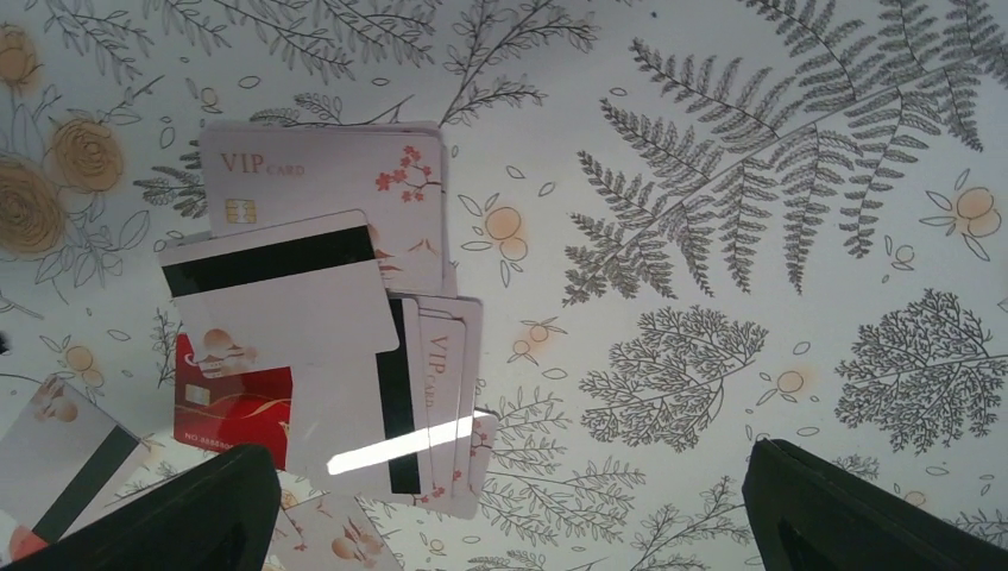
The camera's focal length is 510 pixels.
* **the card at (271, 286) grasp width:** 54 millimetres.
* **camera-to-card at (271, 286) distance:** 194 millimetres.
